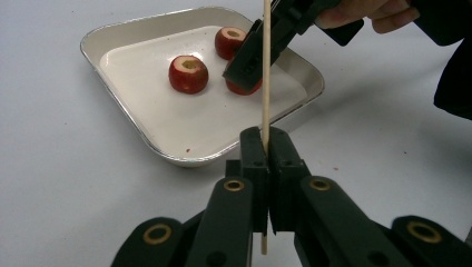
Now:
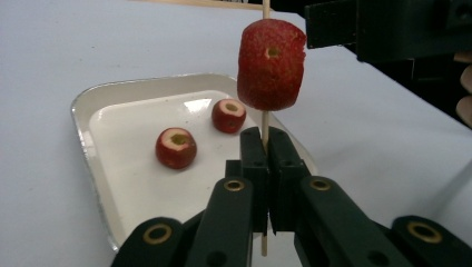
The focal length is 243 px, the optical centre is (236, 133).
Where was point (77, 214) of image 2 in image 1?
[113, 138]
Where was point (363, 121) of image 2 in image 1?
[362, 40]
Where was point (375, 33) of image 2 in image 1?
moved
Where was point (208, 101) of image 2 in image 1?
[209, 36]
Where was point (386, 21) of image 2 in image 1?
moved
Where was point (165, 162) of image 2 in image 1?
[181, 89]
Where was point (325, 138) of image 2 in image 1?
[327, 57]
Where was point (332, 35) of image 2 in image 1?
moved
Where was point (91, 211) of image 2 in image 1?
[125, 135]
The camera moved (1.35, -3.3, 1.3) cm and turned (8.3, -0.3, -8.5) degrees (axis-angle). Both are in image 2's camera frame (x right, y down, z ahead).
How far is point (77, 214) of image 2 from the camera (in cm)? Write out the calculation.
Match in image 1: (113, 138)
Lens distortion: small
Without the rotation = (113, 138) rotated by (-8.3, 0.3, 8.5) degrees = (112, 155)
Shift in y = 155 - 214 = -59 px
Pixels from centre = 155 - 133 = 22 px
Depth = (focal length × move down - pixels from centre × move ahead) / shift = (243 × (-3.3) - 22 × 1.3) / (-59) = (-801.9 - 28.6) / (-59) = -830.5 / (-59) = 14.1 cm
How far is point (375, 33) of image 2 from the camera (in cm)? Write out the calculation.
Match in image 1: it moved, so can't triangulate
Depth ≈ 7.3 cm
